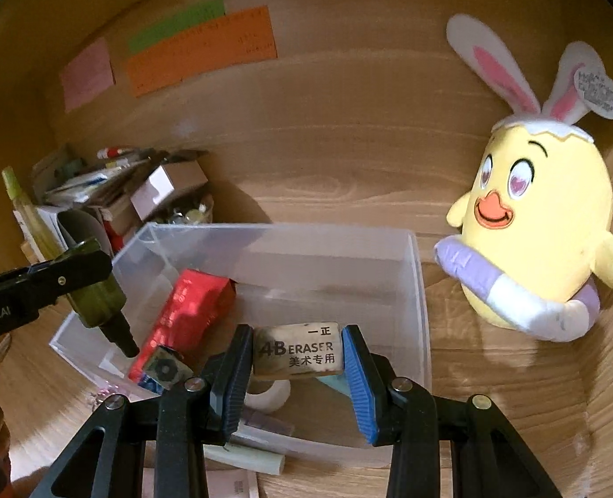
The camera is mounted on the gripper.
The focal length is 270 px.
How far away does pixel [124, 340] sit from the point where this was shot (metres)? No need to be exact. 0.16
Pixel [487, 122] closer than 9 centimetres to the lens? no
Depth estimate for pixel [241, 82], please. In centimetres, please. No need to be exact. 25
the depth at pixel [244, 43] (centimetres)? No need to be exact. 22
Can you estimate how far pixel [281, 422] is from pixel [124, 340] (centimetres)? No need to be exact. 13
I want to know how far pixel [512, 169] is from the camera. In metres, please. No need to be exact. 0.15
